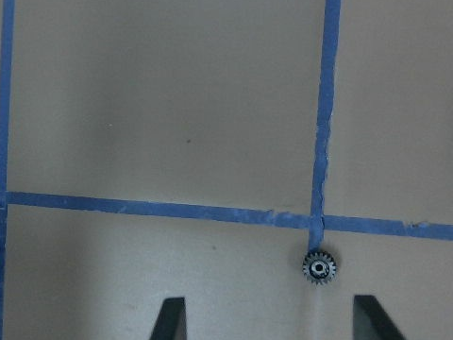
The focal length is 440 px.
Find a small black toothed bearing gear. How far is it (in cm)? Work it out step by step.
Position in the image: (319, 263)
Edge pixels: (303, 267), (336, 267)
Size in pixels = 336 - 303 = 33 px
Actual size: about 2.2 cm
Depth = focal length * actual size / size in pixels = 440 * 2.2 / 33 = 29.3 cm
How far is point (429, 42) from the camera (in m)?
0.281
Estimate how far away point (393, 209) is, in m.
0.287
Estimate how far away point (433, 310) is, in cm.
28.4
